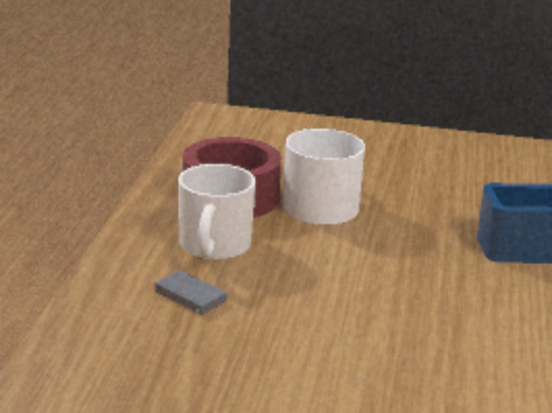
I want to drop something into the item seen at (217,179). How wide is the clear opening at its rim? about 6.7 centimeters
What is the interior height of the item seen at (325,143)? about 7.0 centimeters
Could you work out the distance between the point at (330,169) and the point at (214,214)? about 13.8 centimeters
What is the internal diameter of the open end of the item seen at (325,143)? about 7.8 centimeters
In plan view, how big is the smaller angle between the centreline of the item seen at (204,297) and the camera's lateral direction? about 40 degrees
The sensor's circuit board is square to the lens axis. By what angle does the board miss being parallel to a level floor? about 64 degrees
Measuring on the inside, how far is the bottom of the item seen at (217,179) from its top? about 6.1 centimeters
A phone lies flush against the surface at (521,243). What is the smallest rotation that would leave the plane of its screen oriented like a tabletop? about 90 degrees
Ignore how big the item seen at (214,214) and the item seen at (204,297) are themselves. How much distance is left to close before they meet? about 2.1 centimeters
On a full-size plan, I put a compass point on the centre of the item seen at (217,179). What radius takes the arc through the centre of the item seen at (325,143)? about 13.6 centimeters
